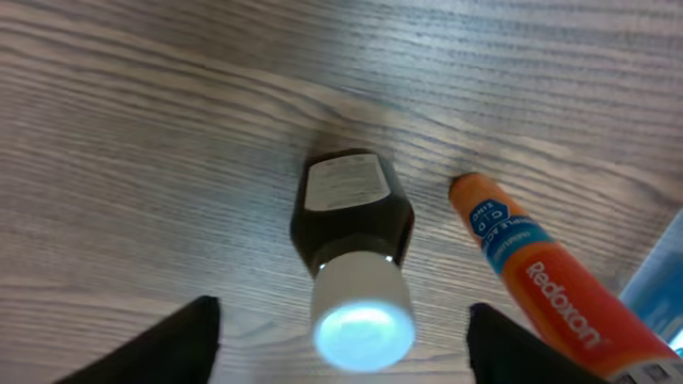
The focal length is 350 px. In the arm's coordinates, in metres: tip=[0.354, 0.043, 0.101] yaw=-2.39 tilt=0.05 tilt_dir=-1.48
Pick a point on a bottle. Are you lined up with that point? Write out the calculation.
Bottle: at (354, 218)
Going straight down, the gripper lands at: (339, 315)
Error right in the image ≈ 0.006 m
Error up in the image ≈ 0.012 m
Image right, in the arm's axes = (cos(yaw), sin(yaw)) = (cos(-2.39), sin(-2.39)) = (-0.731, -0.683)
Image up, in the arm's axes = (-sin(yaw), cos(yaw)) = (0.683, -0.731)
Move = error right * image right + error up * image up = 0.006 * (-0.731, -0.683) + 0.012 * (0.683, -0.731) = (0.004, -0.013) m
Target = tip + move = (0.354, 0.043) + (0.004, -0.013) = (0.358, 0.030) m
Length of the move = sqrt(0.004^2 + (-0.013)^2) = 0.014 m
Lined up (within 0.02 m)? 0.014 < 0.02, so yes
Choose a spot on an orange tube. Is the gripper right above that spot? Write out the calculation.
Orange tube: at (584, 323)
Going straight down, the gripper lands at: (339, 315)
Error right in the image ≈ 0.075 m
Error up in the image ≈ -0.008 m
Image right, in the arm's axes = (cos(yaw), sin(yaw)) = (cos(-2.39), sin(-2.39)) = (-0.731, -0.683)
Image up, in the arm's axes = (-sin(yaw), cos(yaw)) = (0.683, -0.731)
Move = error right * image right + error up * image up = 0.075 * (-0.731, -0.683) + (-0.008) * (0.683, -0.731) = (-0.060, -0.045) m
Target = tip + move = (0.354, 0.043) + (-0.060, -0.045) = (0.294, -0.002) m
Length of the move = sqrt((-0.060)^2 + (-0.045)^2) = 0.075 m
Lined up (within 0.02 m)? 0.075 >= 0.02, so no
